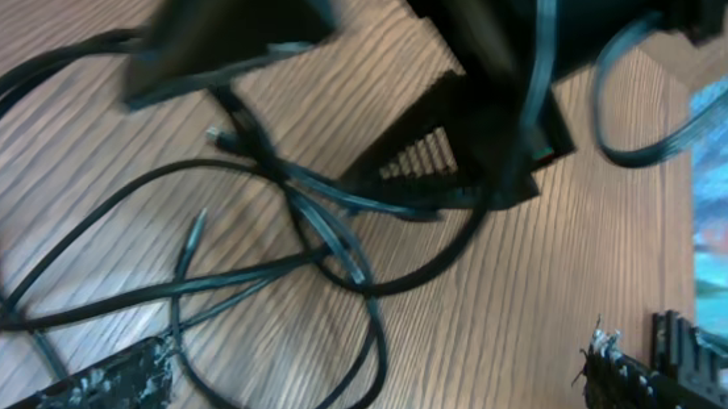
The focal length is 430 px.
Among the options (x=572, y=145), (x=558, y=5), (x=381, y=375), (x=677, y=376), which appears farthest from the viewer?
(x=677, y=376)

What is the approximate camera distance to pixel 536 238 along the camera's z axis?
0.367m

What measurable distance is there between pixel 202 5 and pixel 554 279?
34.7 cm

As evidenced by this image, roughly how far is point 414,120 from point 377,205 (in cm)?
4.2

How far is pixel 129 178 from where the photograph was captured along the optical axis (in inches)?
10.28

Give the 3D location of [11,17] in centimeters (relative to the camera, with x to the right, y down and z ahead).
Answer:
(-21.8, -11.6, 27.6)

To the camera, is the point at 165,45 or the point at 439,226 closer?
the point at 165,45

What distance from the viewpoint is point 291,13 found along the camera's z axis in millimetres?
80

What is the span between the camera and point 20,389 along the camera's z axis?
0.204 metres

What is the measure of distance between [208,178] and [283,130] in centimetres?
6.6

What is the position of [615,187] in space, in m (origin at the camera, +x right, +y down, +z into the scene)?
(0.267, -0.018, 0.441)

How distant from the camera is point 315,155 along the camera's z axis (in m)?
0.317

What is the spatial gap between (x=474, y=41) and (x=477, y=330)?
252 mm

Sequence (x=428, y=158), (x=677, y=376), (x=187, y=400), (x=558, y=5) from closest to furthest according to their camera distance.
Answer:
1. (x=558, y=5)
2. (x=428, y=158)
3. (x=187, y=400)
4. (x=677, y=376)

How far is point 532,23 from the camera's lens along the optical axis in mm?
97

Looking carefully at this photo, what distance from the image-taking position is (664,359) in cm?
34.7

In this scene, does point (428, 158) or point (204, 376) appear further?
point (204, 376)

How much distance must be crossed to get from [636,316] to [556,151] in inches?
12.47

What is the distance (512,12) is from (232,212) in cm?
22.3

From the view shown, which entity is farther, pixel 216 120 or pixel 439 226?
pixel 439 226

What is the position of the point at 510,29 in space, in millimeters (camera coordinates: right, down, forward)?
(33, -39, 95)

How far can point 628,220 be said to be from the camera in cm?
42.7

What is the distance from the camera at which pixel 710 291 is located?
2.944 ft
